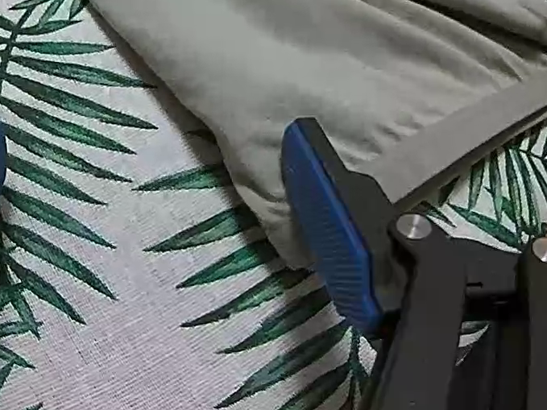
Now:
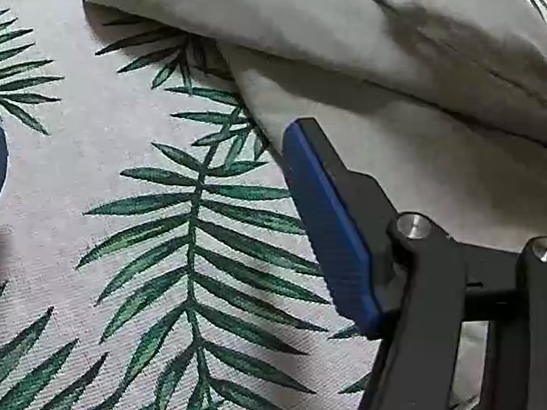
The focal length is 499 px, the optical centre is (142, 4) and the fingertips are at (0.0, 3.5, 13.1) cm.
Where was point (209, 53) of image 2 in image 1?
out of view
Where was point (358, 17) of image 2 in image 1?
out of view
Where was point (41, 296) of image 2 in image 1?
out of view
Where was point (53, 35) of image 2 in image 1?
out of view
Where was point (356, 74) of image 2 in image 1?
out of view
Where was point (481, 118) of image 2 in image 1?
out of view
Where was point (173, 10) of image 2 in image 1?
out of view
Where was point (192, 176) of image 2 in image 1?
[5, 35]
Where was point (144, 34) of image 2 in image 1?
out of view
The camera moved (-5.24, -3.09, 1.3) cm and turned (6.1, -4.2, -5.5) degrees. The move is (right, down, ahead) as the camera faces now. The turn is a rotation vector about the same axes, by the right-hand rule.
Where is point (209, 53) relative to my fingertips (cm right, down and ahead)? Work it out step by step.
In image 1: out of view, so can't triangulate
Depth: about 19.9 cm
Right of the camera = (x - centre x) * depth / focal length = (209 - 142) * 19.9 / 499 = 2.7 cm
Down from the camera = (y - centre y) * depth / focal length = (53 - 4) * 19.9 / 499 = 2.0 cm
From the fingertips = (right, down, depth) - fingertips = (2.7, 2.0, 19.9) - (0.0, 3.5, 13.1) = (2.7, -1.5, 6.8) cm
If I closed now, would that point be between the fingertips? no
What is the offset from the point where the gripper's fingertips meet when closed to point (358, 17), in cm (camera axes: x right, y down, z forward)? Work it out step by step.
In image 1: out of view, so can't triangulate
Depth: about 18.6 cm
Right of the camera: about 8.7 cm
Down from the camera: about 0.5 cm
From the fingertips = (right, down, depth) - fingertips = (8.7, 0.5, 18.6) - (0.0, 3.5, 13.1) = (8.7, -3.0, 5.5) cm
If I closed now, would that point be between the fingertips? no
